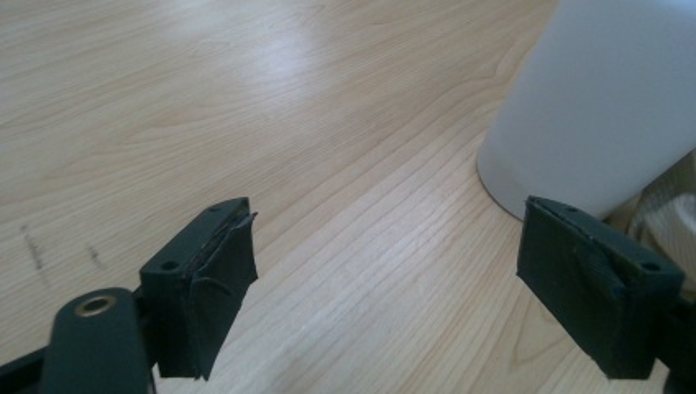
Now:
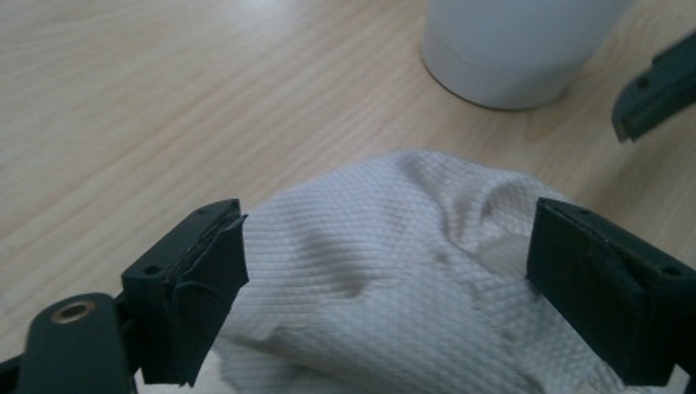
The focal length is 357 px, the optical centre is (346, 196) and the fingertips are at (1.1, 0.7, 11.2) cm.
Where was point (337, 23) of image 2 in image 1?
[403, 141]
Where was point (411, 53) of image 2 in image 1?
[470, 172]
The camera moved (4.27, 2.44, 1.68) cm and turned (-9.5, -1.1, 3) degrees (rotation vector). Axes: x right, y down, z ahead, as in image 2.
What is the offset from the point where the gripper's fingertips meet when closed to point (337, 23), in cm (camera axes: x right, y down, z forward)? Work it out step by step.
Same point in image 1: (403, 141)
Lens distortion: small
Corrected for the turn = (403, 141) rotated by (9.5, 1.1, -3) degrees = (408, 75)
Parallax in x = 408 - 337 = 71 px
Pixels from centre = 408 - 346 = 62 px
Depth = (focal length × move right - pixels from centre × move ahead) / parallax = (357 × 4.27 - 62 × 1.68) / 71 = (1524.39 - 104.16) / 71 = 1420.23 / 71 = 20.0 cm
Right of the camera = (x - centre x) × depth / focal length = (337 - 346) × 20.0 / 357 = -0.5 cm
Down from the camera = (y - centre y) × depth / focal length = (23 - 196) × 20.0 / 357 = -9.7 cm
From the fingertips = (right, down, depth) - fingertips = (-0.5, -9.7, 20.0) - (1.1, 0.7, 11.2) = (-1.6, -10.4, 8.8) cm
Between the fingers? no
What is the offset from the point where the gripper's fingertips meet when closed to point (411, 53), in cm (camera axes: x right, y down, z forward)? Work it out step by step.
Same point in image 1: (470, 172)
Lens distortion: small
Corrected for the turn = (470, 172) rotated by (9.5, 1.1, -3) degrees = (478, 104)
Parallax in x = 478 - 411 = 67 px
Pixels from centre = 478 - 346 = 132 px
Depth = (focal length × move right - pixels from centre × move ahead) / parallax = (357 × 4.27 - 132 × 1.68) / 67 = (1524.39 - 221.76) / 67 = 1302.63 / 67 = 19.4 cm
Right of the camera = (x - centre x) × depth / focal length = (411 - 346) × 19.4 / 357 = 3.5 cm
Down from the camera = (y - centre y) × depth / focal length = (53 - 196) × 19.4 / 357 = -7.8 cm
From the fingertips = (right, down, depth) - fingertips = (3.5, -7.8, 19.4) - (1.1, 0.7, 11.2) = (2.4, -8.5, 8.2) cm
Between the fingers? no
